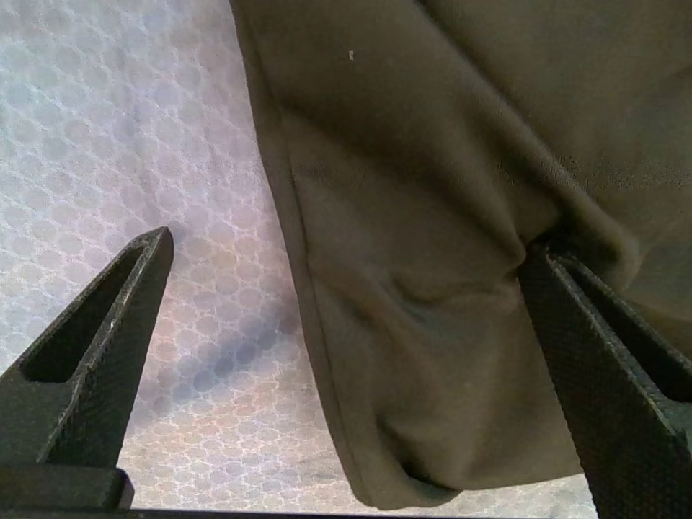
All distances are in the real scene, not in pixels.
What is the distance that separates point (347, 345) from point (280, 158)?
0.182ft

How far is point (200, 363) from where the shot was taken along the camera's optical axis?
140mm

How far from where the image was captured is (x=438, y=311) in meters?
0.131

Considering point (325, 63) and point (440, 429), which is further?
point (440, 429)

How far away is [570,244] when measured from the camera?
0.130 metres

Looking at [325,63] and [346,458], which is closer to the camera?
[325,63]

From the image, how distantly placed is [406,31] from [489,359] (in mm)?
89

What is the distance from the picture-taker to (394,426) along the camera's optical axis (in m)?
0.141

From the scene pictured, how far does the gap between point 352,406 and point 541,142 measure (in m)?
0.089

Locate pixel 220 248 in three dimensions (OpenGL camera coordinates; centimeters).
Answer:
(-3.6, 0.3, -13.0)

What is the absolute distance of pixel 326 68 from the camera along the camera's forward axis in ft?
0.365

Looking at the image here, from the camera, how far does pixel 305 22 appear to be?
0.107 meters

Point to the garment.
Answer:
[423, 216]

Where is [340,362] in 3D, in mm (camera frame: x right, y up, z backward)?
(-2, -30, -137)

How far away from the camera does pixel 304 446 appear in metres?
0.157

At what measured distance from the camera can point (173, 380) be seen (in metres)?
0.142

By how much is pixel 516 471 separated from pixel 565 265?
0.248 ft
